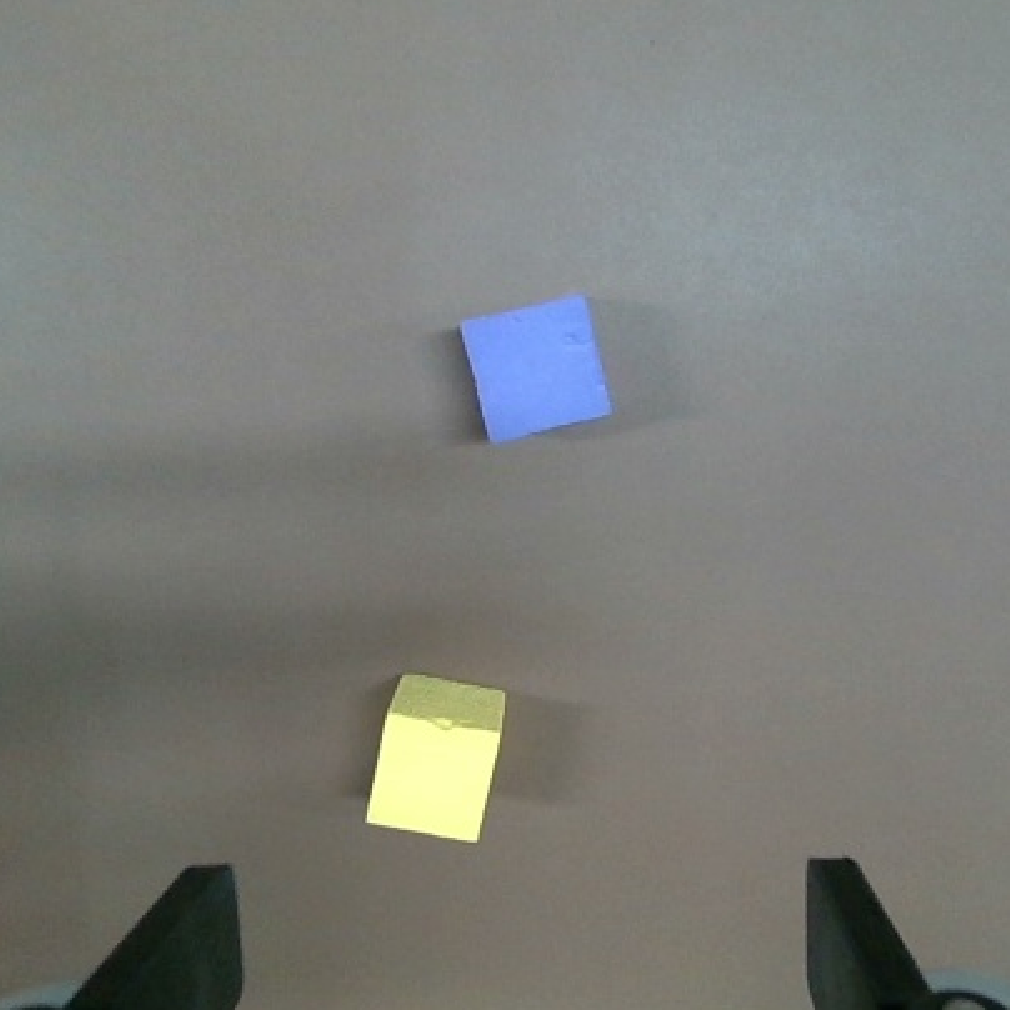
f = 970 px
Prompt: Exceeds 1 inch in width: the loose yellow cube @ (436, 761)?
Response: Yes

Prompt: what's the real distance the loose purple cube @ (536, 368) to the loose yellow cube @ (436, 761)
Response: 8.0 inches

